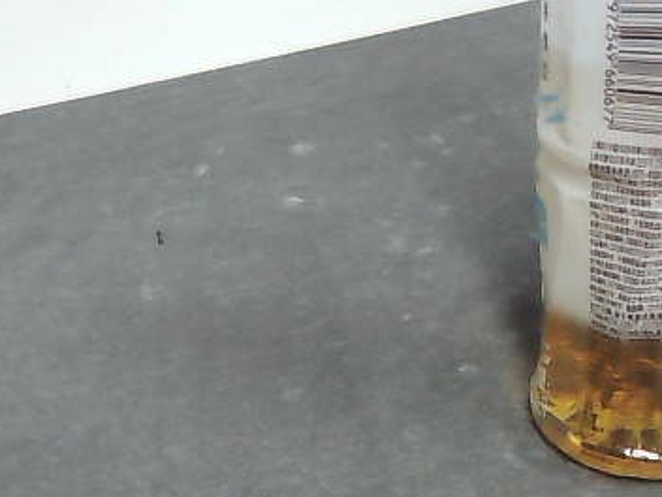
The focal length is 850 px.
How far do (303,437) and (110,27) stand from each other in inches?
18.65

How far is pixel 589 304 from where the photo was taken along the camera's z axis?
26.6 centimetres

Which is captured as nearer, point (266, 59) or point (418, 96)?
point (418, 96)

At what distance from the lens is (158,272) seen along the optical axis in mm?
435

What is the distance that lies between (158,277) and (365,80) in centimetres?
27.5

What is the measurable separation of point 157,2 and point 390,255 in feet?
1.20

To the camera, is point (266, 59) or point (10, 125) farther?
point (266, 59)

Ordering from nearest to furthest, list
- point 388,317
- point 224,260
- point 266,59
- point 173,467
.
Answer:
point 173,467 → point 388,317 → point 224,260 → point 266,59

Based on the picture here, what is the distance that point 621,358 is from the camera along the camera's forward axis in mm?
266

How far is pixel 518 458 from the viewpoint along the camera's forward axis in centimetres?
29.3

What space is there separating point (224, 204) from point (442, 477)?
25.1 cm

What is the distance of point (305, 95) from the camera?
63.1 cm

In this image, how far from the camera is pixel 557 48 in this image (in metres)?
0.24

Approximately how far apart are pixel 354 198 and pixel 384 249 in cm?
6.1

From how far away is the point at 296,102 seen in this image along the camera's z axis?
24.52 inches

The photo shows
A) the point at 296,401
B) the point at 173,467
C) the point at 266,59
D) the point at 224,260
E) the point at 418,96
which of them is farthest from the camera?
the point at 266,59

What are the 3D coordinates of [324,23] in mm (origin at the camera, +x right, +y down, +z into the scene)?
(-7, -181, 716)

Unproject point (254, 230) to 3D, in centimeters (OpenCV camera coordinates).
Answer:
(-4.1, -1.0, 46.1)

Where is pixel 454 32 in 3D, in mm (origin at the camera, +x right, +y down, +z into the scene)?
(94, -167, 702)

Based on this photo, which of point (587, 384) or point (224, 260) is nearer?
point (587, 384)

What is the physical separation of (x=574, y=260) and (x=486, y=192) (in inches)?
8.00

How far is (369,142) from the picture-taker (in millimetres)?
543

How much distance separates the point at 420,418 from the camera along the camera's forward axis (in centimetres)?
31.5
